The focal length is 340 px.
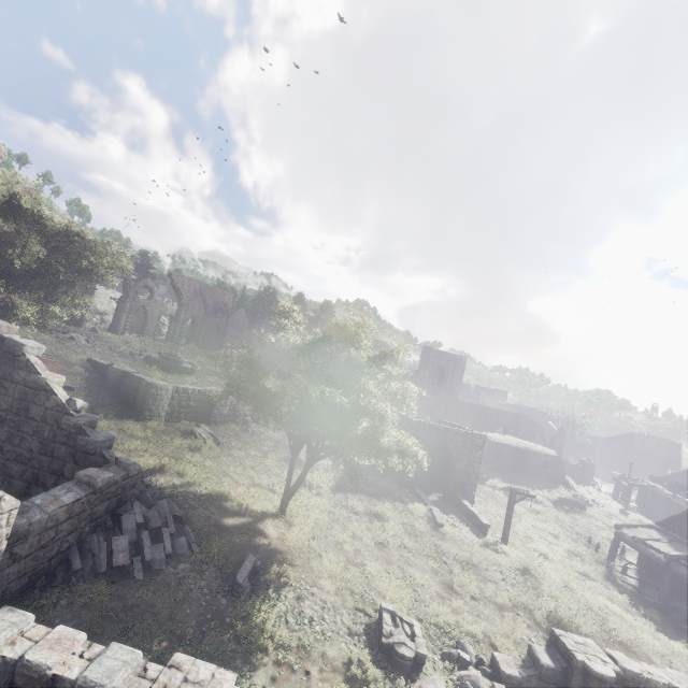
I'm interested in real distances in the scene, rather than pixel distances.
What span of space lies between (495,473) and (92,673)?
37.3 meters

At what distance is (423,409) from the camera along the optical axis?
151 ft

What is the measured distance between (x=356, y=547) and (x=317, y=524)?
6.92 ft

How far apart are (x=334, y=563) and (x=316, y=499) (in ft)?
17.6

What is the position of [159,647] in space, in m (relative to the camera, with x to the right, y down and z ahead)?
(-4.37, 7.19, 8.15)

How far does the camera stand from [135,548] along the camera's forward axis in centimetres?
1057

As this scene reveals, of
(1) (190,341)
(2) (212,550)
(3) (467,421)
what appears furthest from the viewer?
(1) (190,341)

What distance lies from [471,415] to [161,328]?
53012 mm

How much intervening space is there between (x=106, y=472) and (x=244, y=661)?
638 cm

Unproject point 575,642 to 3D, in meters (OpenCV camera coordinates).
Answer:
(7.09, 9.13, 10.52)

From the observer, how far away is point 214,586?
34.4 feet

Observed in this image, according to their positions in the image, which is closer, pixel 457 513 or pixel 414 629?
pixel 414 629

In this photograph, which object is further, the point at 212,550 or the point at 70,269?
the point at 70,269

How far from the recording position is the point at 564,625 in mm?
13766

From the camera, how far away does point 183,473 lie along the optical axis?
1641cm

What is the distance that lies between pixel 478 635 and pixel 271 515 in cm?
911

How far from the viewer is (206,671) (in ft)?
21.3

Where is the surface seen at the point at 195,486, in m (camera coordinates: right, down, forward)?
(-6.72, 6.42, 15.52)

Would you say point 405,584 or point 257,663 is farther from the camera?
point 405,584

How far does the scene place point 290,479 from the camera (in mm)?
16078

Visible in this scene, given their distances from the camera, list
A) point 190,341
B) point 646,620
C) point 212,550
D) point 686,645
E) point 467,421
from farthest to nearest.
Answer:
point 190,341, point 467,421, point 646,620, point 686,645, point 212,550

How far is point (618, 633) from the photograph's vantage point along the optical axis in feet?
46.5

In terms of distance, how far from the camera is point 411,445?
1374cm
